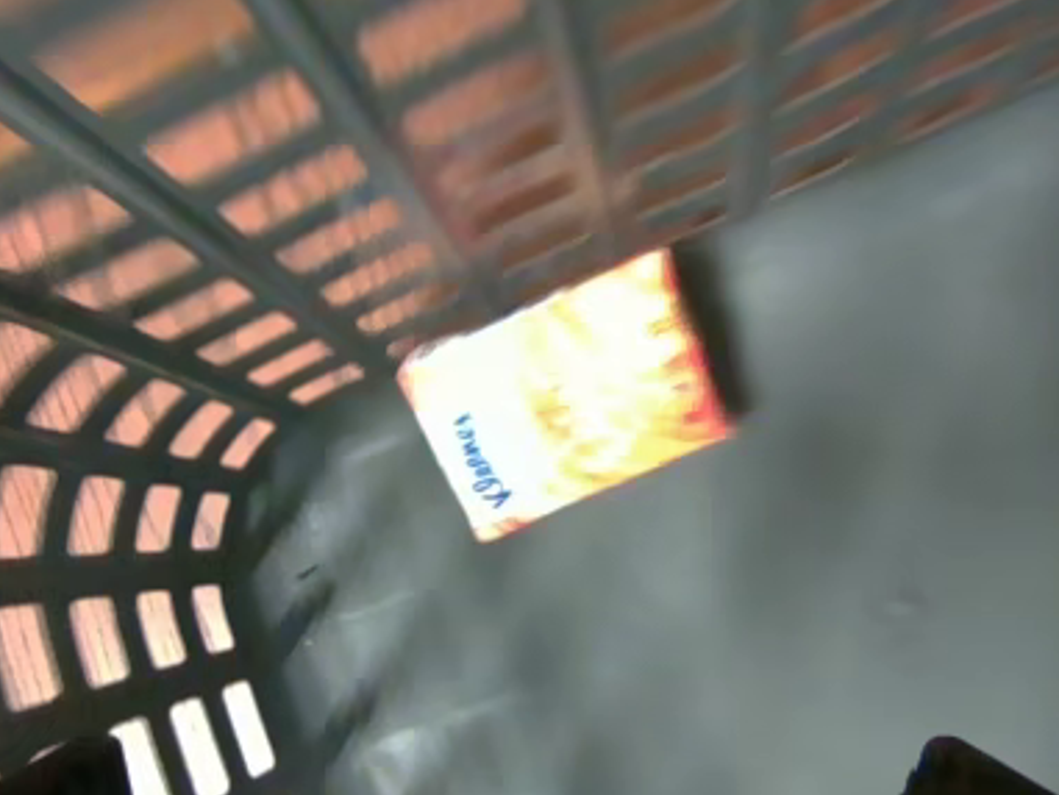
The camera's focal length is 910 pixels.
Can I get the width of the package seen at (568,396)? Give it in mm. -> Around 50 mm across.
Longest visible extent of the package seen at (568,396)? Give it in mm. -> About 73 mm.
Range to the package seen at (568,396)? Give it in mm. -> Depth: 228 mm.
